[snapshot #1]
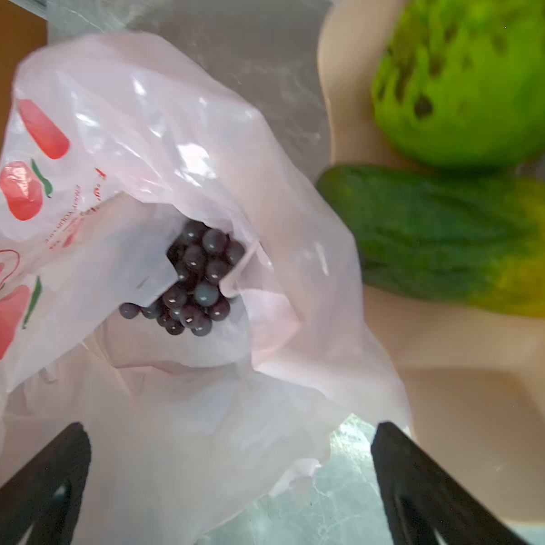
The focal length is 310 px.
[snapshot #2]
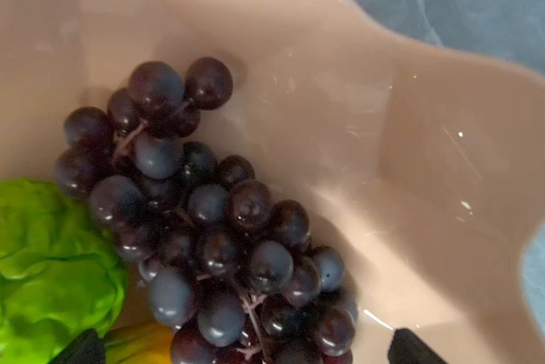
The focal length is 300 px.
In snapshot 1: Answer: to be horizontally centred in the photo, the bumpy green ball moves left.
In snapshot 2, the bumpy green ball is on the left.
